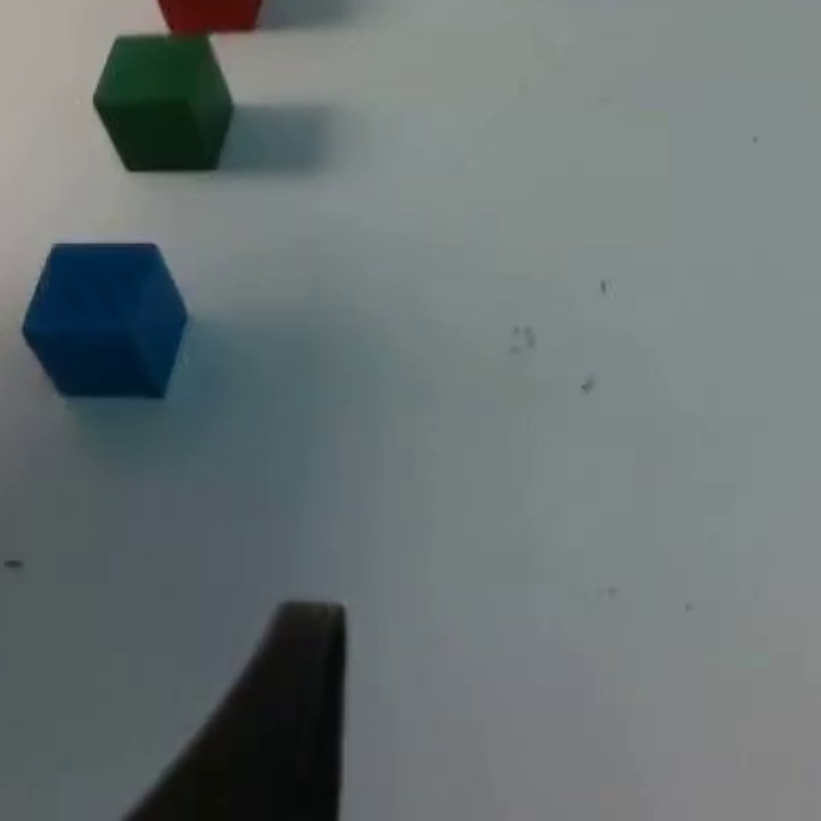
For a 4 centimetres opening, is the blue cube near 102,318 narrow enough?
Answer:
no
